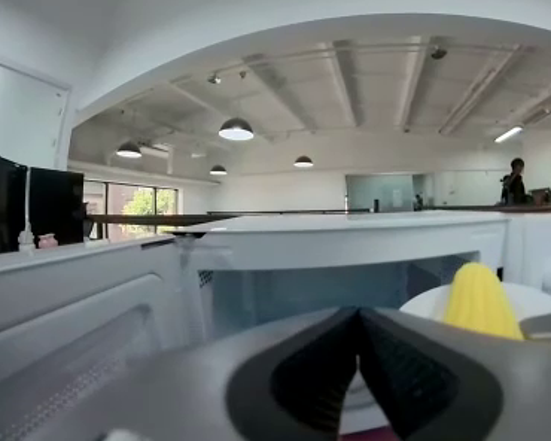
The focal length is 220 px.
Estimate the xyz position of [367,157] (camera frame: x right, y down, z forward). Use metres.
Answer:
(1.748, -1.248, 4.020)

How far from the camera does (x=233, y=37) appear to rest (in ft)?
4.049

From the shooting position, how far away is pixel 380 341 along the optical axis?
0.280 feet

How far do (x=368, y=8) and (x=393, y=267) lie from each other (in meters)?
1.379

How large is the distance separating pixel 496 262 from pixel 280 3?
169.8 centimetres

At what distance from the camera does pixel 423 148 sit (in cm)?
359.2

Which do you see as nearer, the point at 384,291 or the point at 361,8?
the point at 384,291

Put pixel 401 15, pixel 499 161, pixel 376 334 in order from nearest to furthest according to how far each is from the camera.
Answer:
pixel 376 334 → pixel 401 15 → pixel 499 161

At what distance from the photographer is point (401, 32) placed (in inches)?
35.97

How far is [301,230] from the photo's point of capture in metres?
0.182

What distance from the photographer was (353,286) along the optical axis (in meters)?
0.430

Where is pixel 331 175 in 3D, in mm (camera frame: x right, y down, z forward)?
(1067, -892, 4255)

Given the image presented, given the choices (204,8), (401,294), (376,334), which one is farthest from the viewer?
(204,8)

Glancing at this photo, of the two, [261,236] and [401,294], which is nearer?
[261,236]

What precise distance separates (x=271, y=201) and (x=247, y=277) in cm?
431.7

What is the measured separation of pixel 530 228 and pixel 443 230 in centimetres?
10.8

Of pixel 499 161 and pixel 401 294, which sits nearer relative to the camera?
pixel 401 294

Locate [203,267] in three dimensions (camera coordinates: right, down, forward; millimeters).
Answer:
(-60, 39, 194)

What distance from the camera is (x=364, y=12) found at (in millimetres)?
876

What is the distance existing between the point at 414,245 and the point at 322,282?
0.286 metres

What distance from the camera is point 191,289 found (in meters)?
0.191

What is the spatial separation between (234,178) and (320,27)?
413.9 cm

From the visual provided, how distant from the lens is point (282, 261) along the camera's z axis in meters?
0.186
